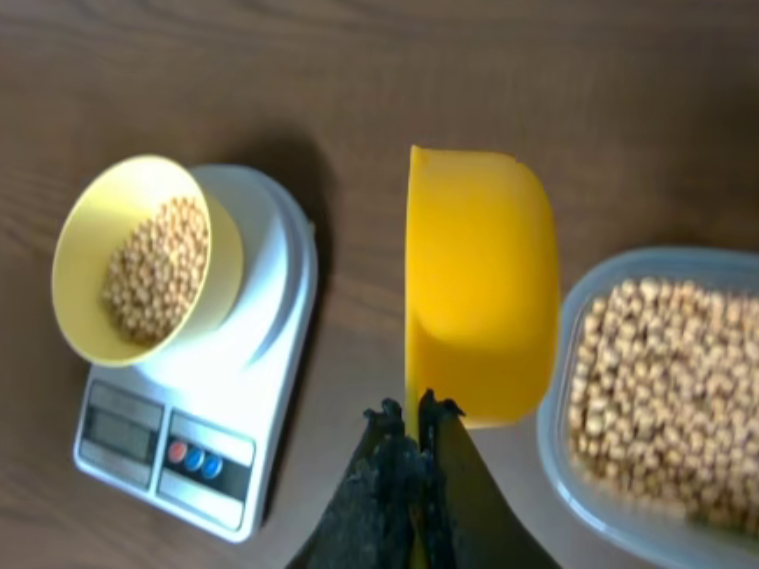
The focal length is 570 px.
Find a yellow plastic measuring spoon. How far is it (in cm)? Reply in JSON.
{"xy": [482, 251], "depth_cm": 10.3}
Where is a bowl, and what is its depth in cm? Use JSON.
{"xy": [120, 200], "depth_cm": 34.8}
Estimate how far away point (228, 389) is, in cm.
34.5
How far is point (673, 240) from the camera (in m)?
0.30
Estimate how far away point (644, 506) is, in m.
0.23
